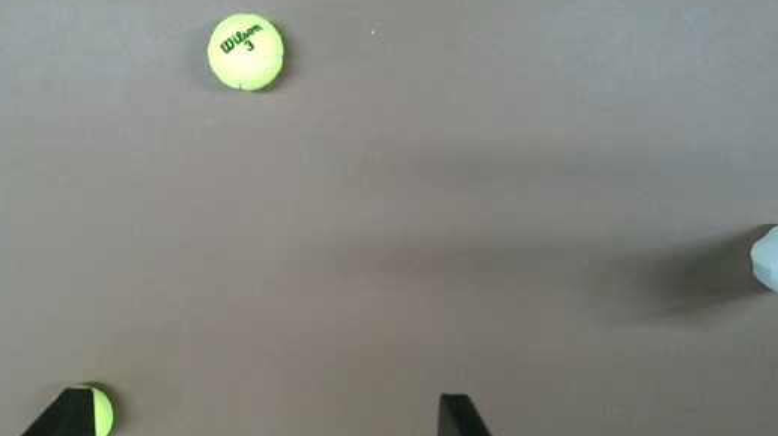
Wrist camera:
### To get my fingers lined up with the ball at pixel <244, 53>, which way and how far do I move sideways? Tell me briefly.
4.3 cm to the left, roughly.

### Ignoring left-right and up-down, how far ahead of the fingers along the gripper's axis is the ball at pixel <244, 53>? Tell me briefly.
I'd say 36.5 cm.

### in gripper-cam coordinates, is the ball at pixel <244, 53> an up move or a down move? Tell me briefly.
Go up.

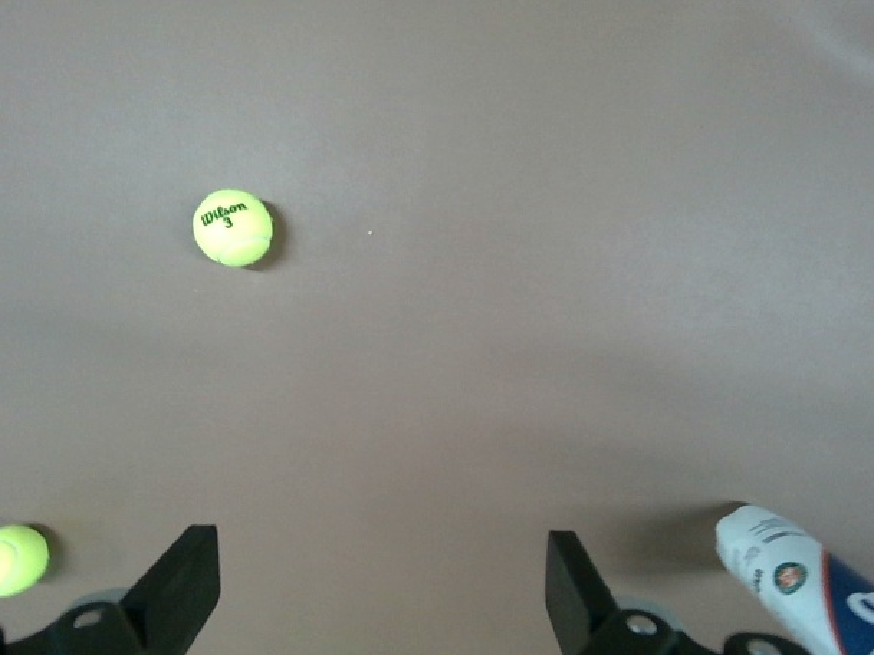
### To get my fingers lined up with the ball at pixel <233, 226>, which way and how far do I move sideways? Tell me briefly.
15.1 cm to the left, roughly.

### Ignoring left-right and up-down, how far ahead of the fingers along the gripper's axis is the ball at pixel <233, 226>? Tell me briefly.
I'd say 33.2 cm.

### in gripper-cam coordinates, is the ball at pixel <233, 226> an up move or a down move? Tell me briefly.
Go up.

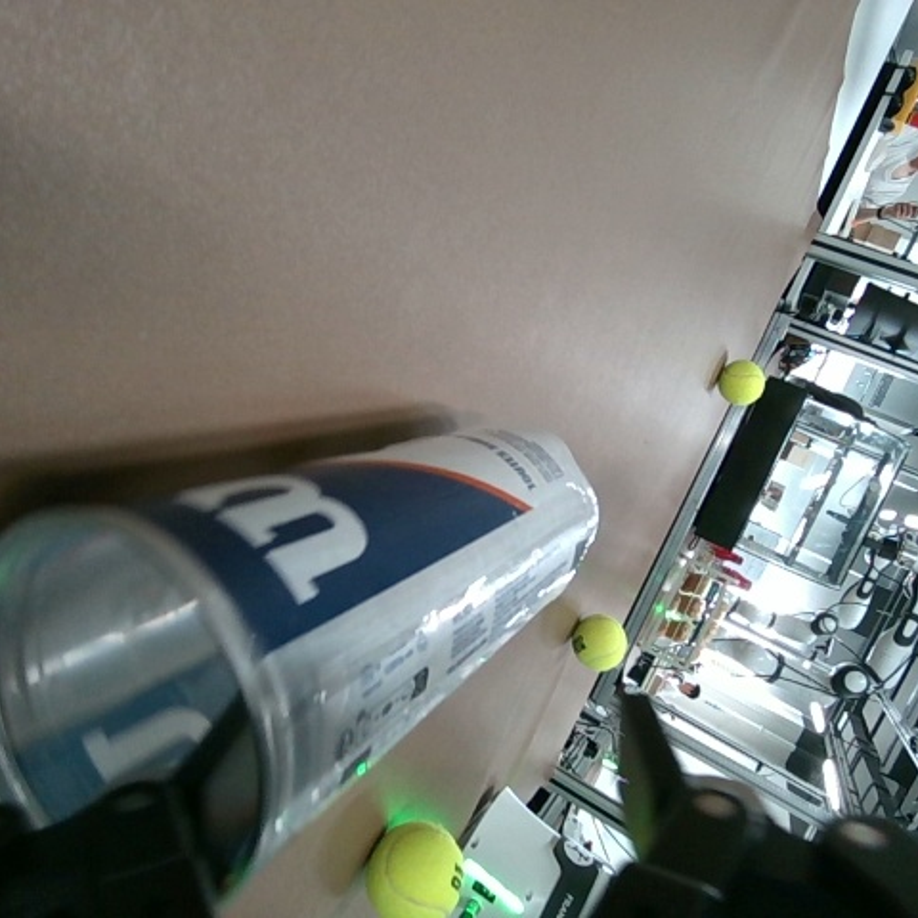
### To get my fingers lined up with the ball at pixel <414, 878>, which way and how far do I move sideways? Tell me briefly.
4.2 cm to the left, roughly.

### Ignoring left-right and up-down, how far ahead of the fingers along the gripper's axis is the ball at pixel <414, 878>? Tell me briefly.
I'd say 29.5 cm.

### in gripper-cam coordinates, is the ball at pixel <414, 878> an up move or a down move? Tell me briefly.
Go down.

